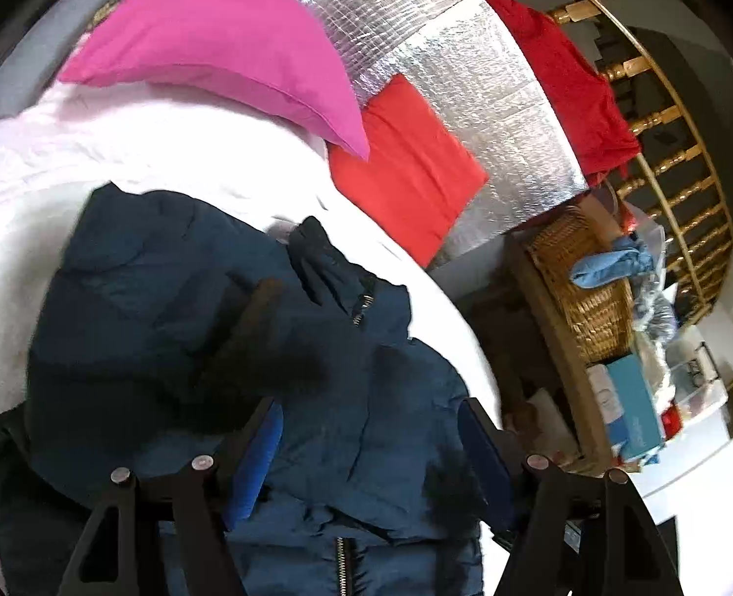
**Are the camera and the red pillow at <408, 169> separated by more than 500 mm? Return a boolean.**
true

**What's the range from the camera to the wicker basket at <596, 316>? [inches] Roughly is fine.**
That's 25 in.

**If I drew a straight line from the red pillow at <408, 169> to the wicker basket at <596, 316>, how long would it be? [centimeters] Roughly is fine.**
Best guess: 63 cm.

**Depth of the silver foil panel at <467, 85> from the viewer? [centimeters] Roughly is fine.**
About 64 cm.

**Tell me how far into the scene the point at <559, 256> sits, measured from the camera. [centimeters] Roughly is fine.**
Somewhere near 73 cm.

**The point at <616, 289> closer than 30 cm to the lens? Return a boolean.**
false

